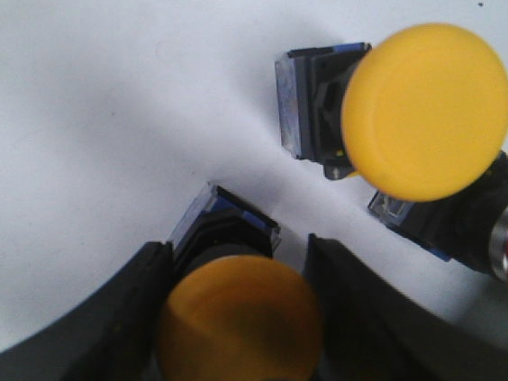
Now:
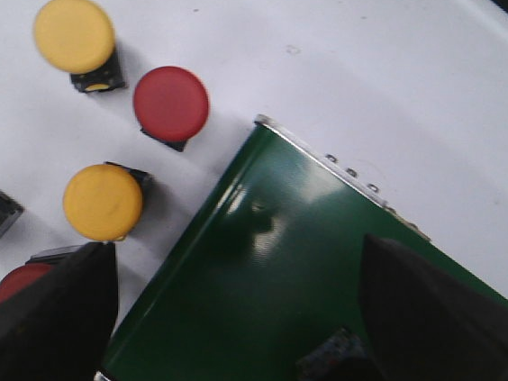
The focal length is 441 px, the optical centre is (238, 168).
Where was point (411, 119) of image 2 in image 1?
out of view
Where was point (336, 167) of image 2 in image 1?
out of view
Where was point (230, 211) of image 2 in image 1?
out of view
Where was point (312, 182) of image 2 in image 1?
out of view
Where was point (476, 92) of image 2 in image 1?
out of view
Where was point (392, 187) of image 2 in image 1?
out of view
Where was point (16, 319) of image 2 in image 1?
on the gripper
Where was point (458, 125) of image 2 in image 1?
out of view
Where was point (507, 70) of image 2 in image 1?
out of view
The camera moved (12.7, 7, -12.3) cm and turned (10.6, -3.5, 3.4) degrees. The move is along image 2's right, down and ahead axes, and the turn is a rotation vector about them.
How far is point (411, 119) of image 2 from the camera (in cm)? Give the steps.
In image 1: out of view, so can't triangulate
Depth ≈ 31.4 cm
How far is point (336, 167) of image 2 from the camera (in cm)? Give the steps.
In image 1: out of view, so can't triangulate
Depth ≈ 23.5 cm
